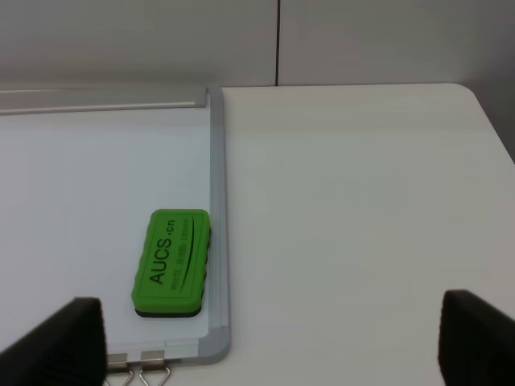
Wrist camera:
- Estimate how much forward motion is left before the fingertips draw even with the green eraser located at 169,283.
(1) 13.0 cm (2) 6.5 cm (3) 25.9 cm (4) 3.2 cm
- (3) 25.9 cm
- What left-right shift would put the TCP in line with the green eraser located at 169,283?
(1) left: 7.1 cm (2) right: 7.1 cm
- (1) left: 7.1 cm
